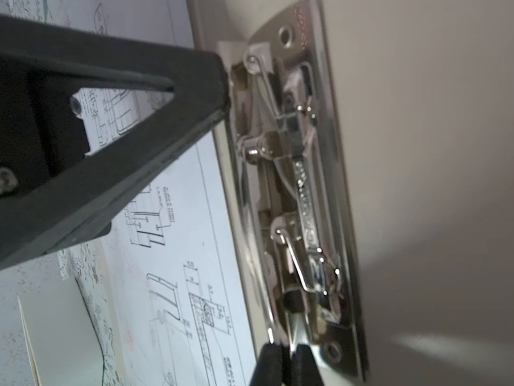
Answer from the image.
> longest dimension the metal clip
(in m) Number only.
0.09
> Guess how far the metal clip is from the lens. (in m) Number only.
0.09
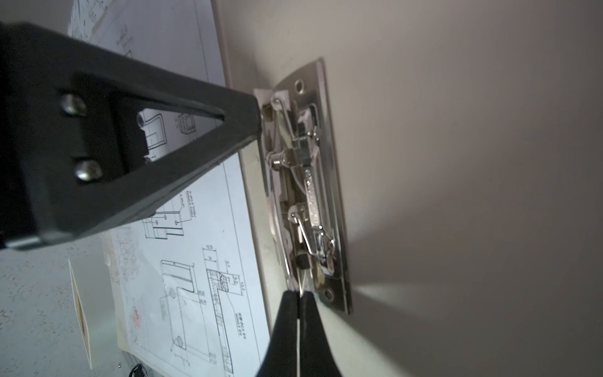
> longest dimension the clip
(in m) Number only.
0.09
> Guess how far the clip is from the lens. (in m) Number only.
0.09
